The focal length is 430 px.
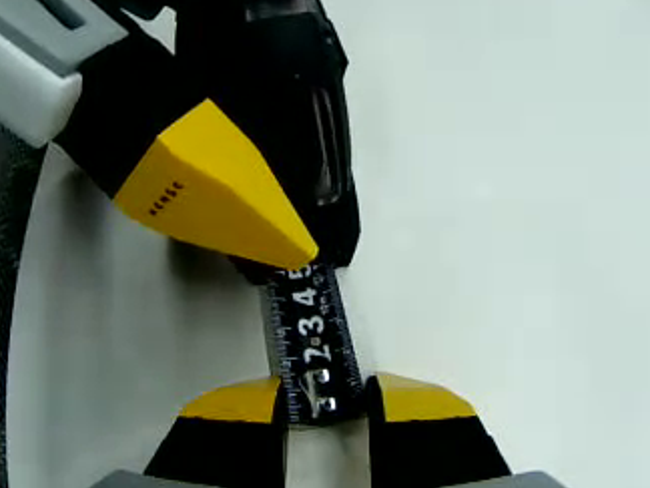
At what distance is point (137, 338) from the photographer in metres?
0.14

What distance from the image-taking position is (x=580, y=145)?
16.8cm

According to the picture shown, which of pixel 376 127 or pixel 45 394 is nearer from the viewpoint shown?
pixel 45 394

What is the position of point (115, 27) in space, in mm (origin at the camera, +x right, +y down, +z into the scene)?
(-49, -49, 81)

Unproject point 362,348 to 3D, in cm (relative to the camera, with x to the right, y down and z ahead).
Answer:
(1.2, 3.5, 13.7)

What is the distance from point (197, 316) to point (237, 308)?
0.01m

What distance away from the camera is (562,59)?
19.6cm

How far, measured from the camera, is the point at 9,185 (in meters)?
0.18

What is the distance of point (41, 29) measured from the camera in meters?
0.07

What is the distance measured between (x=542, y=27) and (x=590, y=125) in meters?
0.08

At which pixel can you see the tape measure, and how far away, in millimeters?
(287,87), 97 millimeters

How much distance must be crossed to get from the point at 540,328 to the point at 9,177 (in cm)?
25.2

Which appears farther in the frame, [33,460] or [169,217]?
[33,460]

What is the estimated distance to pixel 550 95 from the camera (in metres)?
0.18

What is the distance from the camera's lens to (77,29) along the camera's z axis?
7.3cm

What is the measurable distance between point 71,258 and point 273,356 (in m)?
0.10

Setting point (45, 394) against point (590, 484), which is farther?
point (45, 394)

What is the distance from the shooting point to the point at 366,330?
0.14m
